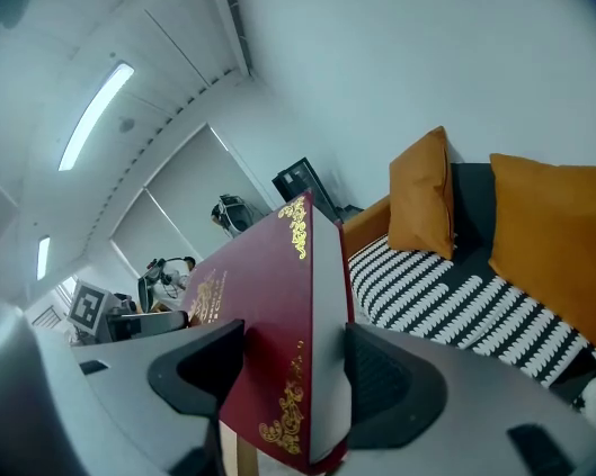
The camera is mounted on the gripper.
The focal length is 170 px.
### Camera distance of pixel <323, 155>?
Approximately 2180 millimetres.

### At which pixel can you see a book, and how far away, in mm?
<274, 349>, 78 millimetres

